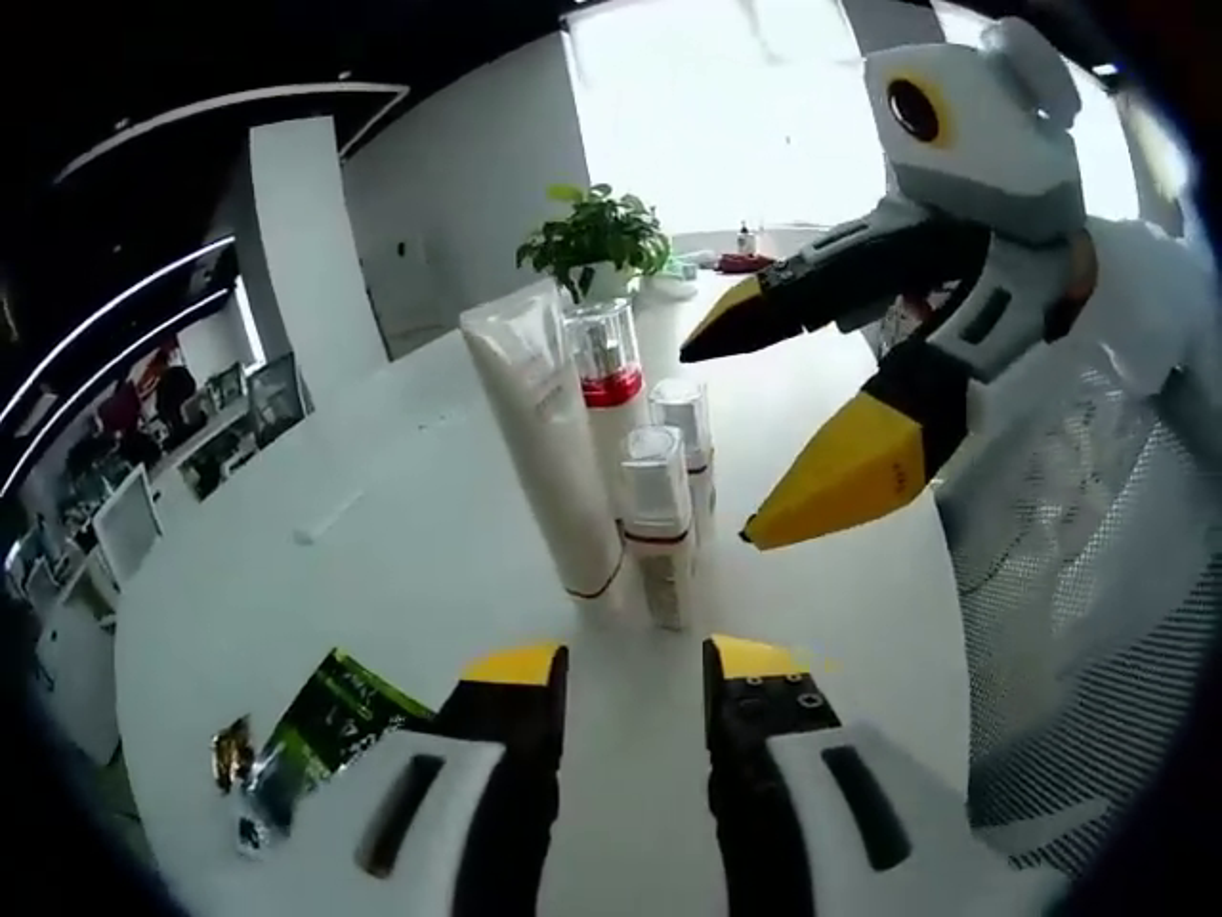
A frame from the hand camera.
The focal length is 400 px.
Input: If a depth map placed the potted plant at the distance where the small white bottle at column 659, row 533 really is, would the mapped distance for the potted plant be too low or too high? Format: JSON
Output: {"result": "too low"}
Input: Someone ordered these by distance from the lens, farthest first: the small white bottle at column 659, row 533, then the potted plant. Is that correct or wrong? Format: JSON
Output: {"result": "wrong"}
